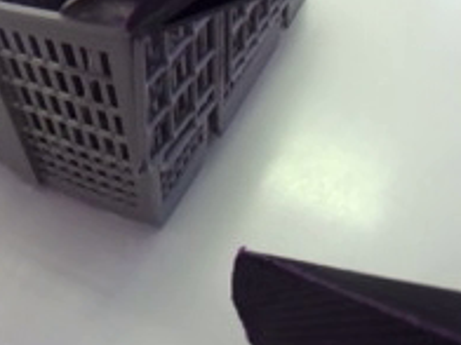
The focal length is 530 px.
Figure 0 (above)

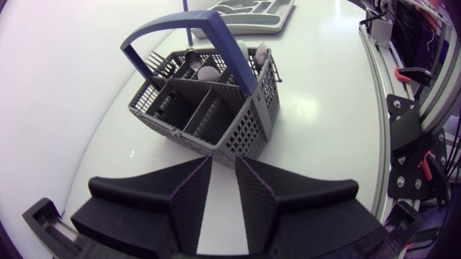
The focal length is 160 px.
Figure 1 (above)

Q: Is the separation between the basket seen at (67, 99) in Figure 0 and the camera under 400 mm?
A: Yep.
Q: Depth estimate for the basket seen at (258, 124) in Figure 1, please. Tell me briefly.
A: Around 205 mm.
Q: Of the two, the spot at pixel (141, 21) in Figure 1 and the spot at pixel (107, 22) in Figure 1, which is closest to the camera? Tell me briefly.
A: The spot at pixel (107, 22) in Figure 1 sits closer.
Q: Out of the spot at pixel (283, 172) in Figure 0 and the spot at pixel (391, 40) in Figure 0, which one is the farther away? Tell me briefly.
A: That would be the spot at pixel (391, 40) in Figure 0.
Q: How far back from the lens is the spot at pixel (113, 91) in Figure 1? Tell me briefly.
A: It's about 622 mm away.
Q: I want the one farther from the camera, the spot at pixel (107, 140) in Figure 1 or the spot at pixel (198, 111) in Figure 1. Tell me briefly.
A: The spot at pixel (107, 140) in Figure 1 lies farther out.
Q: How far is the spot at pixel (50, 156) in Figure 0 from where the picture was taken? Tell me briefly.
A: That's 223 mm.
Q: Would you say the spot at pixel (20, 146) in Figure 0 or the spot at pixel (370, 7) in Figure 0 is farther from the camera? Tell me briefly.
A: The spot at pixel (370, 7) in Figure 0, I'd say.
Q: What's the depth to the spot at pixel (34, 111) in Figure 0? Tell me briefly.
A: I'd estimate 197 mm.
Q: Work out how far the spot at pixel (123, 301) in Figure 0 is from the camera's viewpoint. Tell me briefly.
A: The camera is 220 mm from the spot at pixel (123, 301) in Figure 0.
